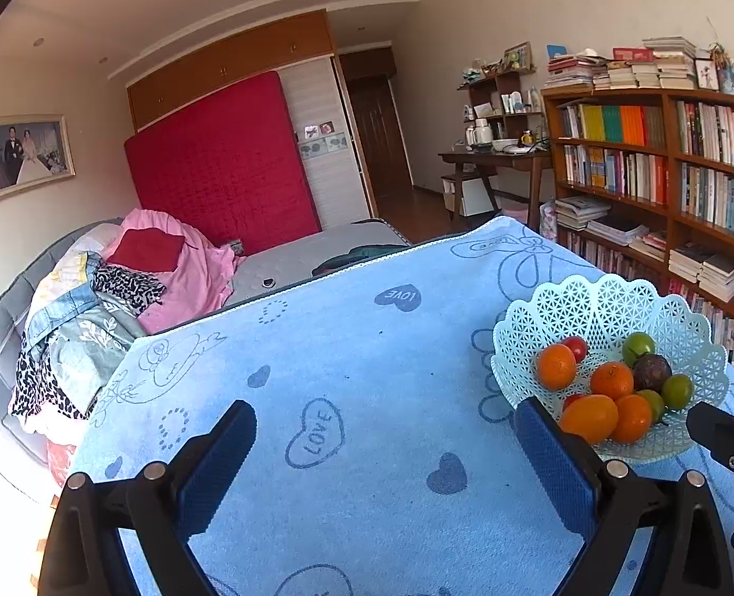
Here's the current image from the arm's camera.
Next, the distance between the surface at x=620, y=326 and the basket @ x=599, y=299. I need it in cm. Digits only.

4

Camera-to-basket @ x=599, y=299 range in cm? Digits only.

27

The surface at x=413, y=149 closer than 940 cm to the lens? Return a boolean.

True

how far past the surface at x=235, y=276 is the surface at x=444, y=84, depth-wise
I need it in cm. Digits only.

101

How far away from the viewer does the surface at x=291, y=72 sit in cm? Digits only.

271

